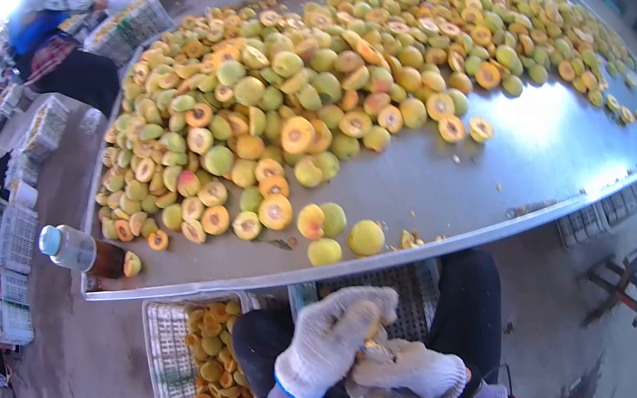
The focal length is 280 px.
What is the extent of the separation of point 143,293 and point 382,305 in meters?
0.524

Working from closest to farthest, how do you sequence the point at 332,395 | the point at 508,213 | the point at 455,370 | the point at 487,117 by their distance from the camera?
the point at 455,370, the point at 332,395, the point at 508,213, the point at 487,117

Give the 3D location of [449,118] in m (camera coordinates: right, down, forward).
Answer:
(0.288, -0.177, 0.552)

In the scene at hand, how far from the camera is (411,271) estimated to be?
842 mm

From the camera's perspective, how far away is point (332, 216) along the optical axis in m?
0.521

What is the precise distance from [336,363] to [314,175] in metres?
0.389

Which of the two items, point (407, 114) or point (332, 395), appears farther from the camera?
point (407, 114)

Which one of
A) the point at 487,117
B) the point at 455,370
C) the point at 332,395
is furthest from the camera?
the point at 487,117

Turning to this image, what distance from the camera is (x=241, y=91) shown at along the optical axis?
1.818ft

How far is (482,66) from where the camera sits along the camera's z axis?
0.580 meters

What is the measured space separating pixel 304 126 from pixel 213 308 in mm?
620

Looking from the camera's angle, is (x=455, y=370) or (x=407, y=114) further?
(x=407, y=114)

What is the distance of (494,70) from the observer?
566mm

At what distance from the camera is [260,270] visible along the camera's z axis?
1.773 ft

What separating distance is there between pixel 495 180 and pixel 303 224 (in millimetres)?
416

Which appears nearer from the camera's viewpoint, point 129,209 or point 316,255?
point 316,255

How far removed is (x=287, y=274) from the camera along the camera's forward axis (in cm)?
47.5

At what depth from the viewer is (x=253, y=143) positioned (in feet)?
1.962

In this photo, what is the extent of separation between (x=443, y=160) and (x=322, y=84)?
303mm

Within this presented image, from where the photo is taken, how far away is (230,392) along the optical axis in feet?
2.306

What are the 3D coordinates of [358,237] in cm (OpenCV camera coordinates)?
(7.3, 7.0, 50.3)

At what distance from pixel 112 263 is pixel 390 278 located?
82.0 cm

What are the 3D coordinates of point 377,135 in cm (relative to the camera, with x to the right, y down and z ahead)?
(12.5, -13.4, 57.8)
